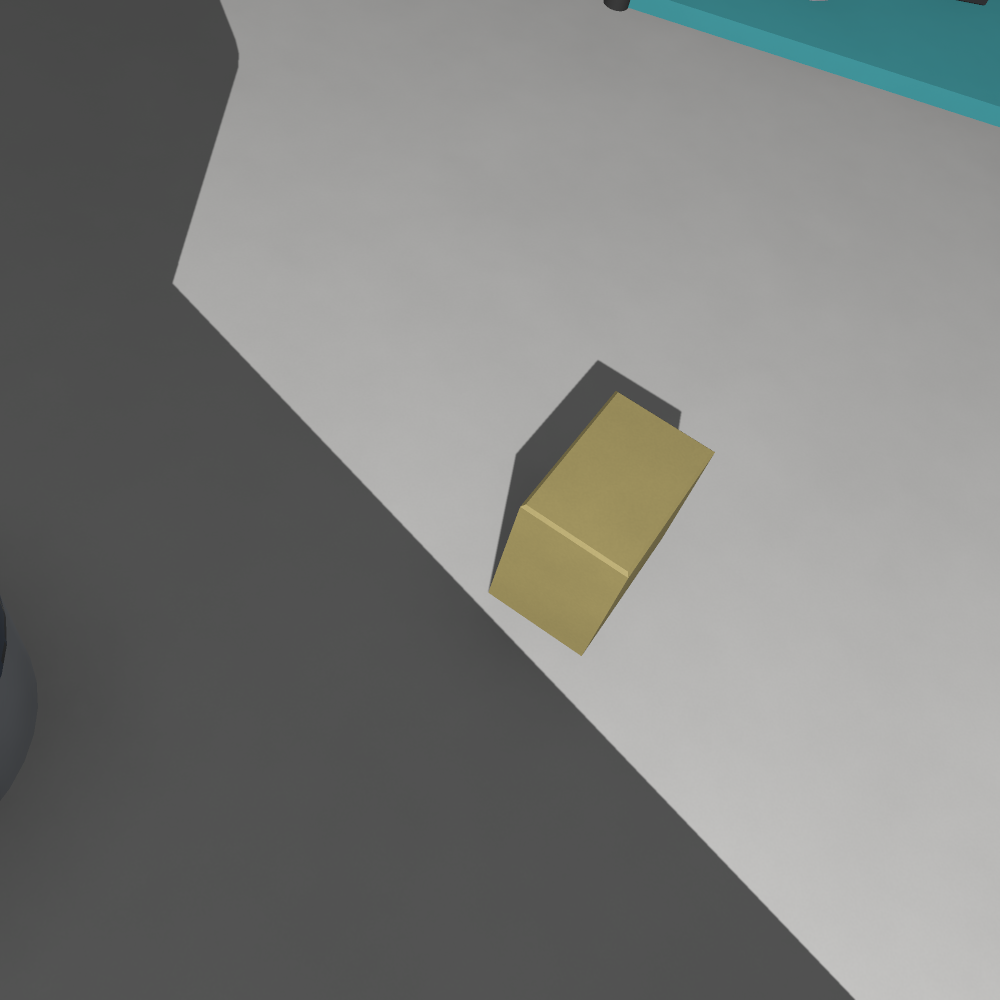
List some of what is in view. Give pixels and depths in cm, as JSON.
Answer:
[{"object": "block", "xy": [596, 520], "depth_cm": 28.1}]

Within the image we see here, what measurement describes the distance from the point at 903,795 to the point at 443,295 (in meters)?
0.241

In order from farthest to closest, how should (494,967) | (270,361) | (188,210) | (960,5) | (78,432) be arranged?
(960,5) > (188,210) > (270,361) > (78,432) > (494,967)

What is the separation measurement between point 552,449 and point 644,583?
6.0cm

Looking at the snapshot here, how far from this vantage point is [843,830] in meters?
0.300

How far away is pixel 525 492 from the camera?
0.347 m

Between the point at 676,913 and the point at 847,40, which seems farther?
the point at 847,40

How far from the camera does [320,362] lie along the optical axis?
0.362 metres

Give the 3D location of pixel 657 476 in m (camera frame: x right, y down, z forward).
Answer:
(0.046, -0.007, 0.294)

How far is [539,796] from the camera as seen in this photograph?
0.947 feet

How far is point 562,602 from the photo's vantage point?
30.1 cm

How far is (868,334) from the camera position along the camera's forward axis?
0.427 metres

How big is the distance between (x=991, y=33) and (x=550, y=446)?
0.421 m

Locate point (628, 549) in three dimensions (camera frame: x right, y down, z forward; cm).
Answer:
(3.6, 1.4, 27.8)

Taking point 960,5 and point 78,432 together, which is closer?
point 78,432

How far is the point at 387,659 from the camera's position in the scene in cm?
30.3

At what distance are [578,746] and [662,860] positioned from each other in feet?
0.130

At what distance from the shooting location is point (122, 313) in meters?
0.358
